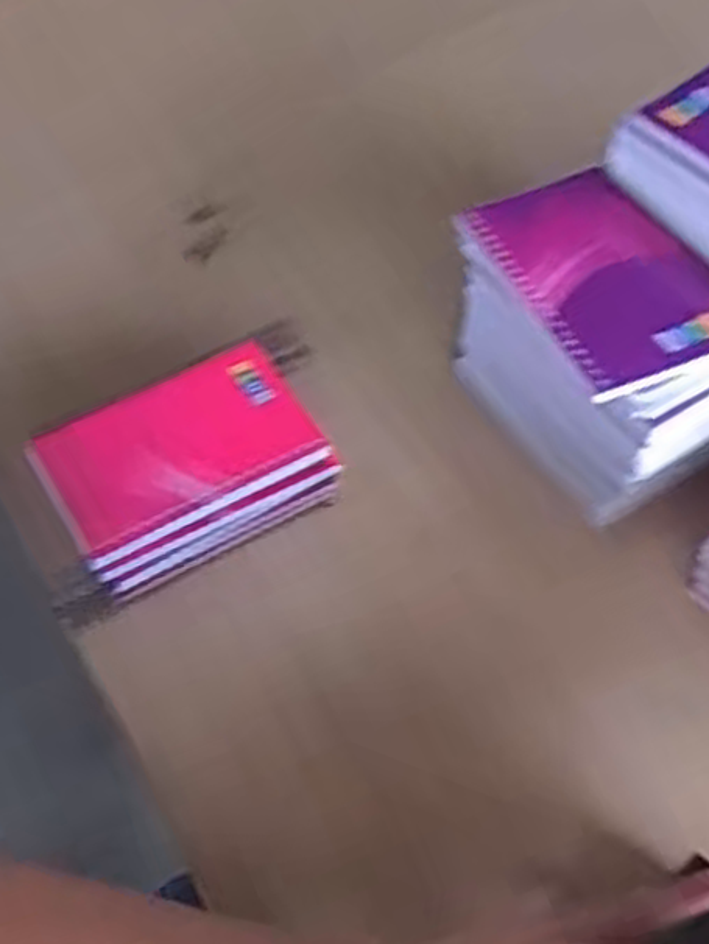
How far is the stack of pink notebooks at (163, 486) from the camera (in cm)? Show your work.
Opposite edges: (66, 524), (302, 403)
Real size ≈ 13.7 cm
Apparent size = √((302 - 66)² + (524 - 403)²) = 265 px
Focal length ≈ 1060 px
Depth = focal length · real size / apparent size = 1060 · 13.7 / 265 = 54.8 cm
